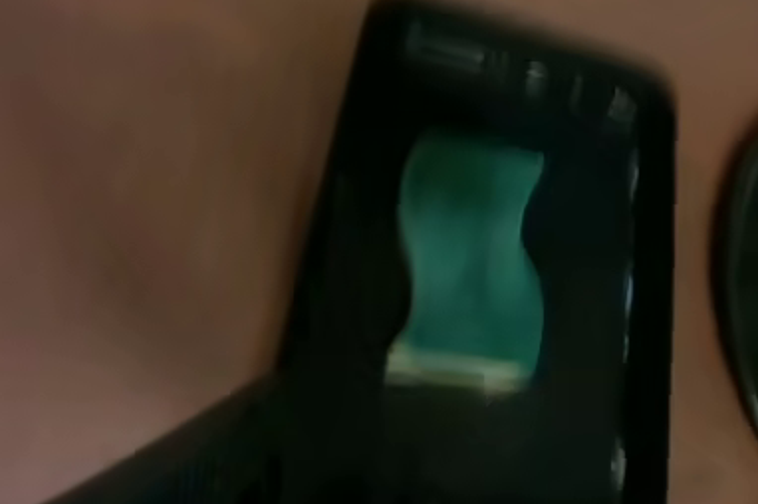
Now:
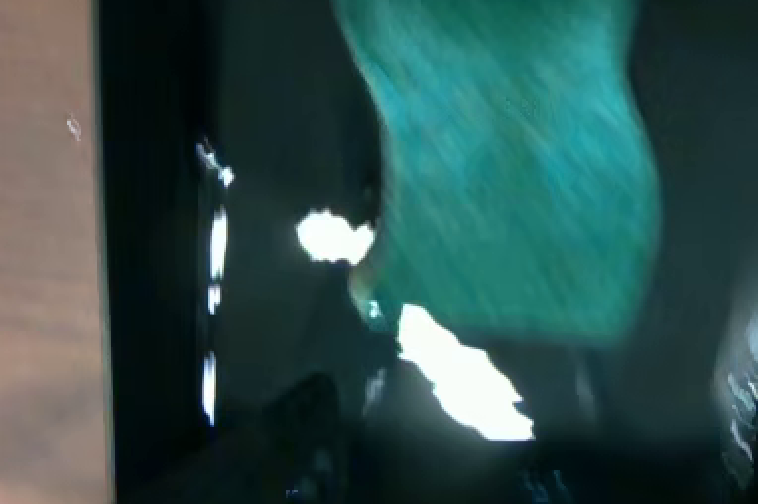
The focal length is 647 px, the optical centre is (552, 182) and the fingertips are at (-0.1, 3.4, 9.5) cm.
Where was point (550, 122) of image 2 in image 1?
[493, 256]
